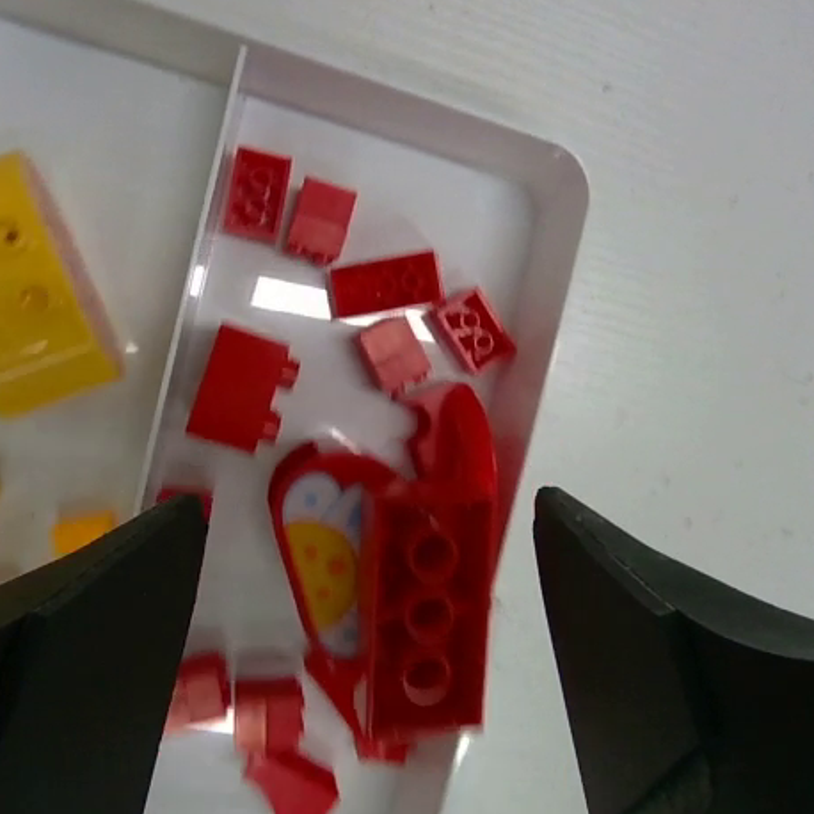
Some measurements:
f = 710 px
Any idea how wide the glossy red lego seen at <249, 365> is?
1.8 cm.
Based on this photo, what's the distance between the glossy red lego seen at <249, 365> and the shallow white plastic tray seen at <130, 118>?
8.3 cm.
What does the glossy red lego seen at <249, 365> measure lengthwise?
3.0 cm.
